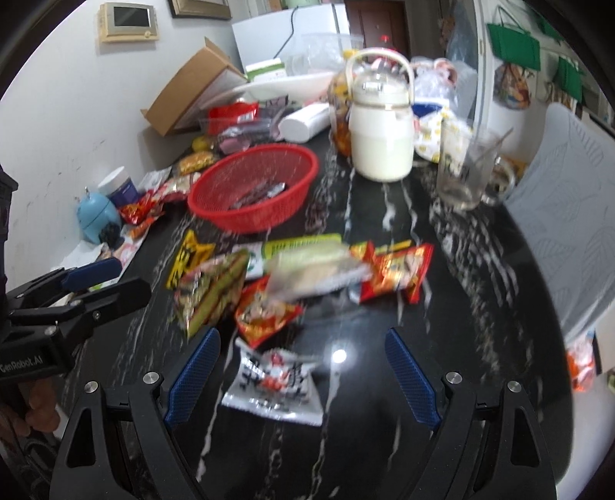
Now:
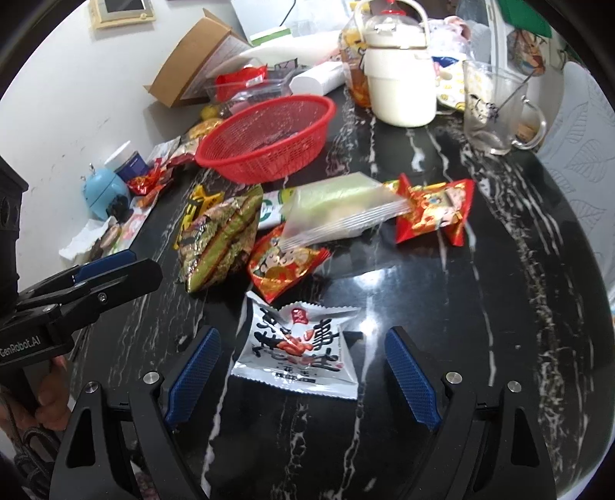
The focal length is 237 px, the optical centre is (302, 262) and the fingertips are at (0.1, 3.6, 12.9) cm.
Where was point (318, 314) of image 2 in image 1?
[292, 360]
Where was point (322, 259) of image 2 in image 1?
[297, 313]
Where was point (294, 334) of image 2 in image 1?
[273, 375]
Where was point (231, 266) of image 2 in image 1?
[221, 315]
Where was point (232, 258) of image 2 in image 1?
[222, 308]
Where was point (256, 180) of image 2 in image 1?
[241, 229]
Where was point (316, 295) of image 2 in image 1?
[290, 342]
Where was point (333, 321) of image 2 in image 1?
[303, 366]
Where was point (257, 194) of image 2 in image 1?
[244, 254]
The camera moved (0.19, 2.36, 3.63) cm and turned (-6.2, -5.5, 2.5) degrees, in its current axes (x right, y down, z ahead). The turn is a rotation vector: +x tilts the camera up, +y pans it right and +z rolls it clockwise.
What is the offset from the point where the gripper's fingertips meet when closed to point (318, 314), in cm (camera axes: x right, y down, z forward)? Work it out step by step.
Same point in image 1: (292, 360)
Lens distortion: too large to triangulate
Depth ≈ 13.3 cm
Right of the camera = (x - centre x) * depth / focal length = (318 - 302) * 13.3 / 237 = 0.9 cm
Down from the camera = (y - centre y) * depth / focal length = (314 - 262) * 13.3 / 237 = 2.9 cm
Offset = (right, down, depth) - fingertips = (0.9, 2.9, 13.3) - (0.1, 3.6, 12.9) = (0.8, -0.7, 0.4) cm
Between the fingers? maybe
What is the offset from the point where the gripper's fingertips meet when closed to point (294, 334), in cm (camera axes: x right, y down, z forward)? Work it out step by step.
Same point in image 1: (273, 375)
Lens distortion: too large to triangulate
Depth ≈ 12.9 cm
Right of the camera = (x - centre x) * depth / focal length = (294 - 302) * 12.9 / 237 = -0.4 cm
Down from the camera = (y - centre y) * depth / focal length = (334 - 262) * 12.9 / 237 = 3.9 cm
Offset = (right, down, depth) - fingertips = (-0.4, 3.9, 12.9) - (0.1, 3.6, 12.9) = (-0.5, 0.3, 0.0) cm
Between the fingers? yes
